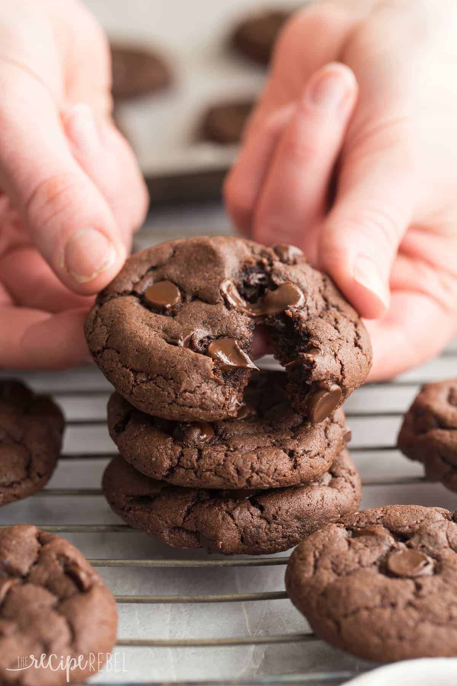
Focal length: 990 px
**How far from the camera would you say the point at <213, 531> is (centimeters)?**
28.5

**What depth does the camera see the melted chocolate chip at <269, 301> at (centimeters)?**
28.9

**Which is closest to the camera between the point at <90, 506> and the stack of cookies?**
stack of cookies

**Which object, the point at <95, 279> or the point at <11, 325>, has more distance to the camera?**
point at <11, 325>

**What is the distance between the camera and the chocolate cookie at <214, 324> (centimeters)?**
28.3

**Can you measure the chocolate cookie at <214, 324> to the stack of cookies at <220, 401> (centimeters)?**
2.4

